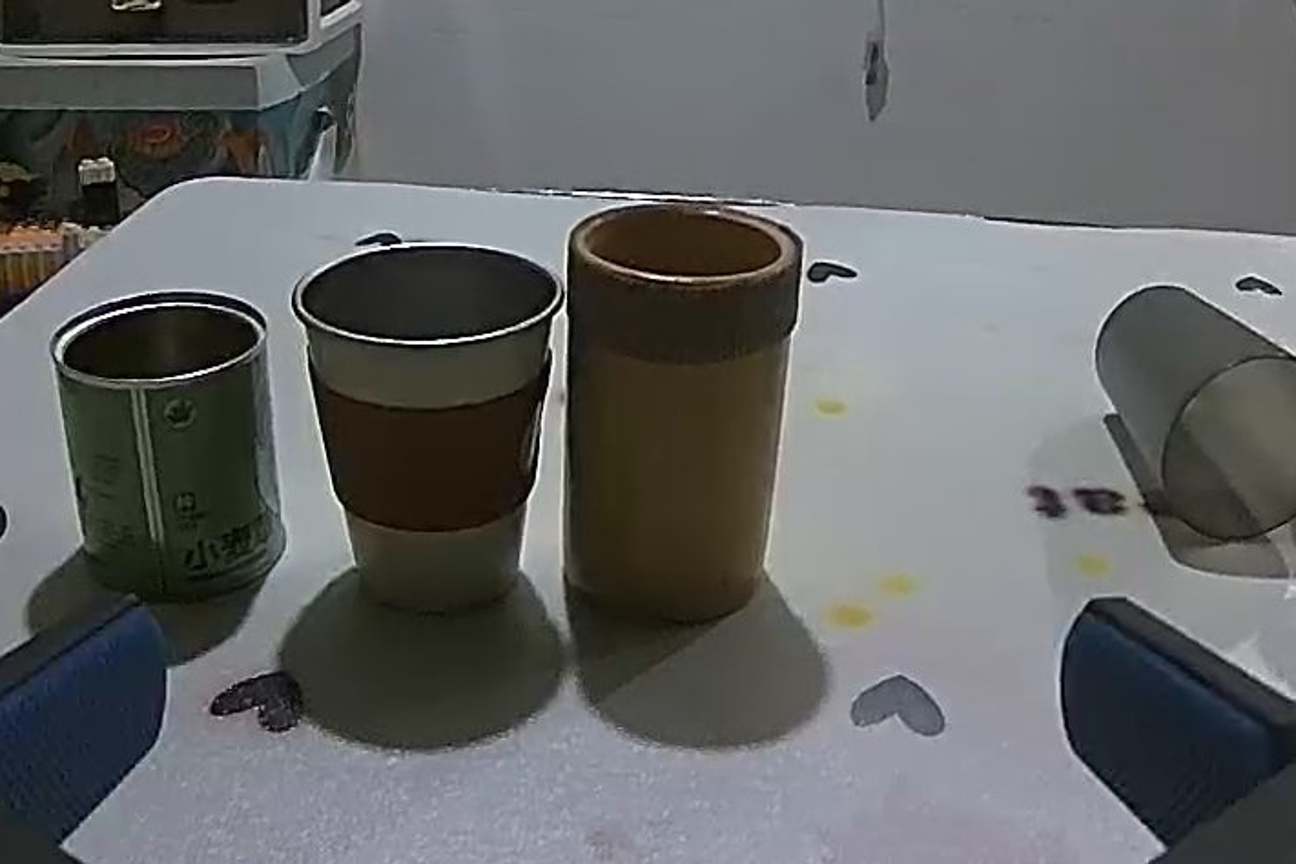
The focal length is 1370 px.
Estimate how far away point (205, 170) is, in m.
1.147
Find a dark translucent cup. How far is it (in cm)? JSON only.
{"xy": [1220, 434], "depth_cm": 45.0}
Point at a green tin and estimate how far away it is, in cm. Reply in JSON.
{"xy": [166, 443], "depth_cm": 40.1}
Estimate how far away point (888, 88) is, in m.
1.358
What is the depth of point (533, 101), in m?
1.401
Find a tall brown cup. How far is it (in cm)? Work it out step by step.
Position in the image: (682, 412)
Opposite edges: (679, 624), (684, 205)
Size in pixels = sqrt((684 - 679)**2 + (624 - 205)**2) = 419 px
Actual size ~ 13.2 cm
Distance = focal length * actual size / size in pixels = 1370 * 13.2 / 419 = 43.2 cm
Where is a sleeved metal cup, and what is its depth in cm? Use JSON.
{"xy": [431, 431], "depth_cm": 39.0}
